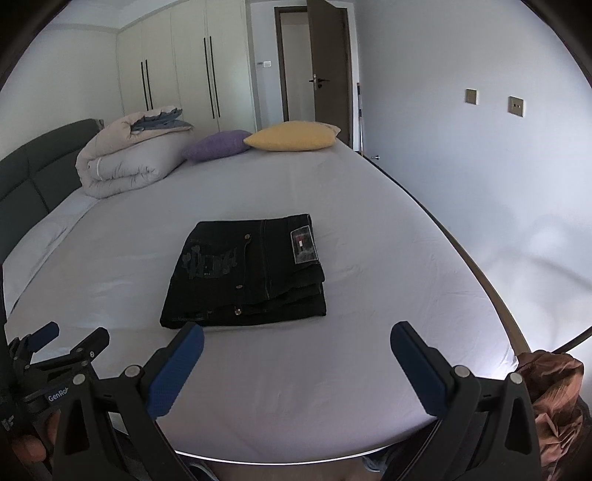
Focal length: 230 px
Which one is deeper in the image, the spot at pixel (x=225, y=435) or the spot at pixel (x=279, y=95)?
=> The spot at pixel (x=279, y=95)
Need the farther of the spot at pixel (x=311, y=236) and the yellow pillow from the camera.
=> The yellow pillow
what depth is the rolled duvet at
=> Roughly 32.9 inches
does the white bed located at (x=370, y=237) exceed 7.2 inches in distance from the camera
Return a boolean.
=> True
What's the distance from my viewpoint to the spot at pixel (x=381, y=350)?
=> Roughly 10.4 inches
